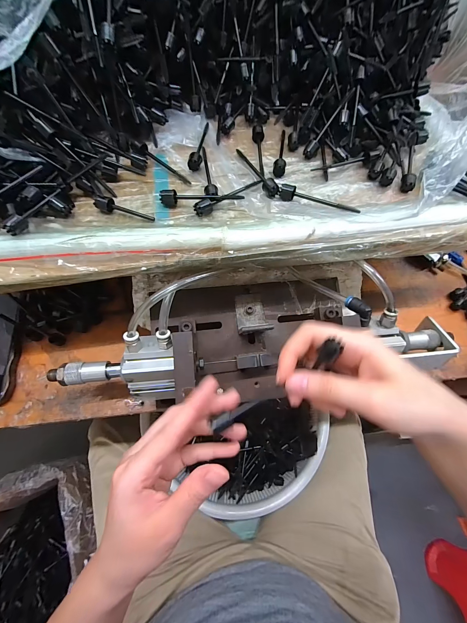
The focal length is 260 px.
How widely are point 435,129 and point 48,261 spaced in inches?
18.68

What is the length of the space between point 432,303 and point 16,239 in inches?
21.47

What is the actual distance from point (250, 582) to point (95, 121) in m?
0.559

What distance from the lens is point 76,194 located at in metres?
0.284

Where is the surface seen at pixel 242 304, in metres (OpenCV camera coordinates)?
(0.012, -0.009, 0.326)

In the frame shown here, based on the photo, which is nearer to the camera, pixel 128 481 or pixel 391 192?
pixel 128 481

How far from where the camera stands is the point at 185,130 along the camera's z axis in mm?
319

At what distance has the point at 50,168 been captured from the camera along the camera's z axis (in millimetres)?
265

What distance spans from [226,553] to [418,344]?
39.7 cm

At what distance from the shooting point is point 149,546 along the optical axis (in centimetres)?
15.8

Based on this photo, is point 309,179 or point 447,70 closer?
point 309,179

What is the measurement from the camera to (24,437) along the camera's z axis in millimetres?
1032

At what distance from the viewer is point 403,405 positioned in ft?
0.541

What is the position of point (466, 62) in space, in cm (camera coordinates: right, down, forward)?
(32.4, -34.6, 36.4)

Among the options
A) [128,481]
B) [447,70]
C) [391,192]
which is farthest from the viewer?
[447,70]

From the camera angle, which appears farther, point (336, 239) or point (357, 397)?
point (336, 239)

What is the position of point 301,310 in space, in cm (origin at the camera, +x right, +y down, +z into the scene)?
(8.9, -0.1, 33.6)

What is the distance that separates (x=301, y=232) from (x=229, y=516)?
0.458m

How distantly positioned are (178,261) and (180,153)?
6.19 inches

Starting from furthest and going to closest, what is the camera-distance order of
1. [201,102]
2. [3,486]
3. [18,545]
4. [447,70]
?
1. [18,545]
2. [3,486]
3. [447,70]
4. [201,102]

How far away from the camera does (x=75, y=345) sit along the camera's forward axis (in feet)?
1.173

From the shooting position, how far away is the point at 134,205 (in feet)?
0.920

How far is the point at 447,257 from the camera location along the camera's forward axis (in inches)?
16.58
